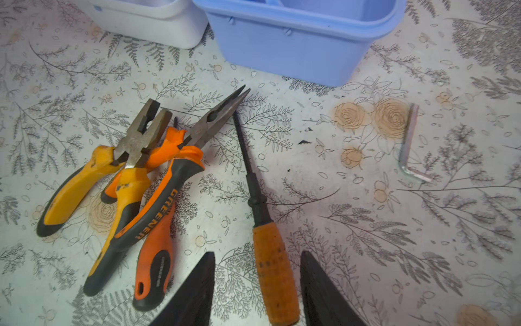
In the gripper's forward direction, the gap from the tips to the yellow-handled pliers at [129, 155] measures 8.4 cm.
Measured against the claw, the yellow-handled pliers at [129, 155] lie left.
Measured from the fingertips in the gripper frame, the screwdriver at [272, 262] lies 1.2 cm to the right, 3.7 cm down and 2.6 cm forward.
